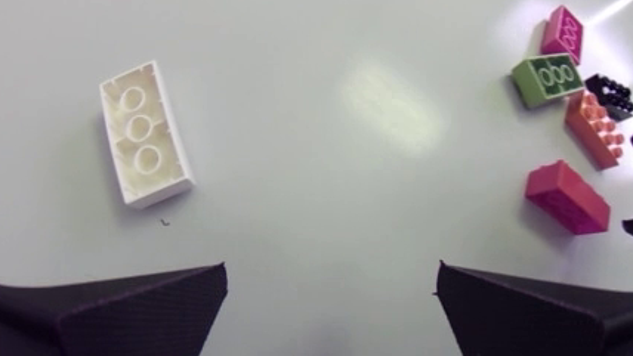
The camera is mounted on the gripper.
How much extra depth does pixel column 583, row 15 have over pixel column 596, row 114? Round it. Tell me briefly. Estimated 6 cm.
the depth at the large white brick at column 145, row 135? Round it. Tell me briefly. Looks like 14 cm.
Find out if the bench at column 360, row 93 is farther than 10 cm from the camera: Yes
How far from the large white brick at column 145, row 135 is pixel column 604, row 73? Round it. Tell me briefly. Around 39 cm, point to point.
